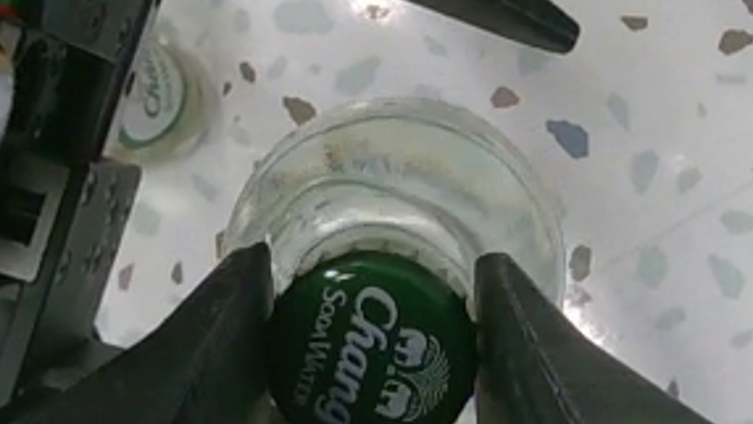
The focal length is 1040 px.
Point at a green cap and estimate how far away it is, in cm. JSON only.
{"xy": [372, 335], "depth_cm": 12.7}
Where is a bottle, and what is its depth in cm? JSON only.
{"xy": [377, 204], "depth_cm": 15.8}
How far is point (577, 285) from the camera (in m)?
0.40
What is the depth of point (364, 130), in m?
0.18
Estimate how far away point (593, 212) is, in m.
0.39
